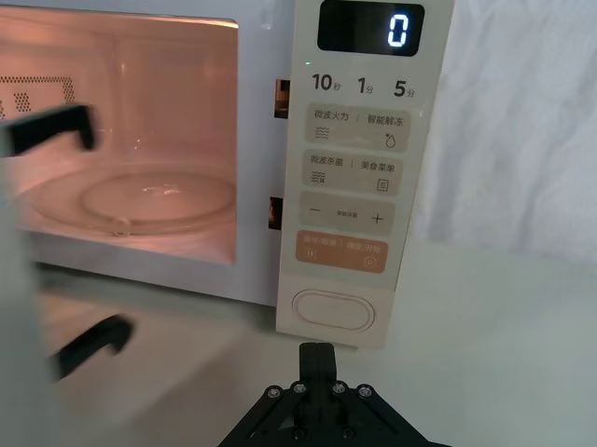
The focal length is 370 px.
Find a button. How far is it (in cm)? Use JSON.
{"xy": [333, 310], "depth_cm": 25.8}
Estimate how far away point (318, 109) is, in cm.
20.9
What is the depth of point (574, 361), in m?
0.29
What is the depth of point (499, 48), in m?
0.46
